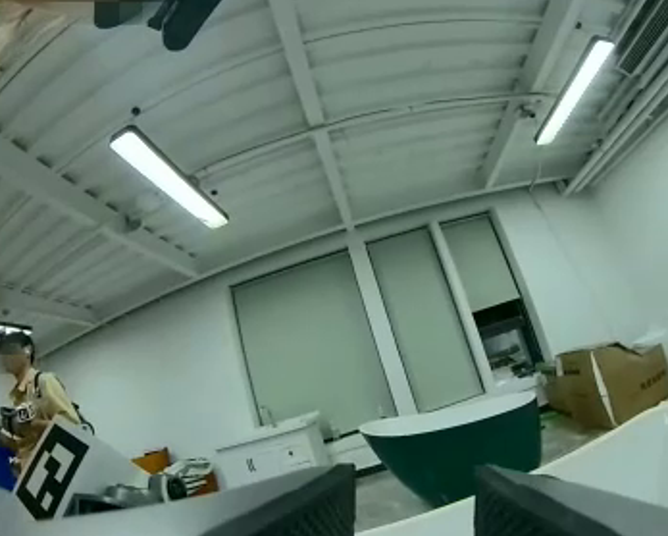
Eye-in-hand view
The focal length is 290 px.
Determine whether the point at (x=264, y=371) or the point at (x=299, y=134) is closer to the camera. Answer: the point at (x=299, y=134)
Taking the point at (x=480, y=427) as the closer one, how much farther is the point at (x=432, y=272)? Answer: 6.5 feet
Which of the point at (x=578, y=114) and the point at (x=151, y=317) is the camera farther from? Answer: the point at (x=151, y=317)
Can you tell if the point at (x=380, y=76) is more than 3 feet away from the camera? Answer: yes
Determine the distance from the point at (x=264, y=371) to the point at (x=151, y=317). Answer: 6.0 feet
